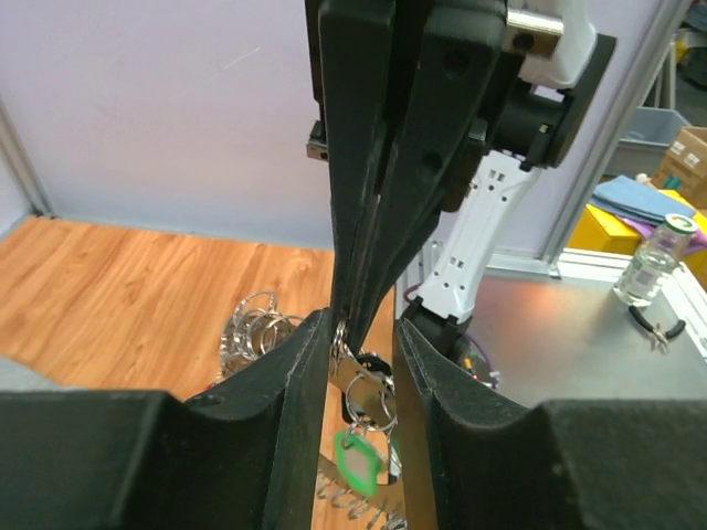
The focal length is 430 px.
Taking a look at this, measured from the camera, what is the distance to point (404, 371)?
3.92 inches

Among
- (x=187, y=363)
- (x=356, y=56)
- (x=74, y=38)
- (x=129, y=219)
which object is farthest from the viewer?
(x=129, y=219)

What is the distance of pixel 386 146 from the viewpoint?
0.486 ft

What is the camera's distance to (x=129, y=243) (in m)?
0.786

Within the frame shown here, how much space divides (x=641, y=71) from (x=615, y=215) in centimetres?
66.9

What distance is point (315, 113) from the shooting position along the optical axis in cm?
70.9

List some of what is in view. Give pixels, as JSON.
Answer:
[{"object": "green plastic tag", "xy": [357, 462]}]

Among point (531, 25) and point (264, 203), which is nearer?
point (531, 25)

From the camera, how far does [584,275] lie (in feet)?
2.703

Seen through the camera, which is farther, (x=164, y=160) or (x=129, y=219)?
(x=129, y=219)

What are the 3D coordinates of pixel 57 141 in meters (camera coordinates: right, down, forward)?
(-0.549, -0.231, 0.774)

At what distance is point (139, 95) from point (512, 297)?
28.41 inches

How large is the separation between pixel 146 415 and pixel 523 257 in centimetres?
87.4

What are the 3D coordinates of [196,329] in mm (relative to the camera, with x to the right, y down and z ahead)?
(-251, 93, 657)

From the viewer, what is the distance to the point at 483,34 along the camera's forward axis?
4.54 inches

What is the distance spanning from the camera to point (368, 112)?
0.136 m

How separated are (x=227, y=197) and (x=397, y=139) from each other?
0.742 meters

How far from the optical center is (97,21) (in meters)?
0.637
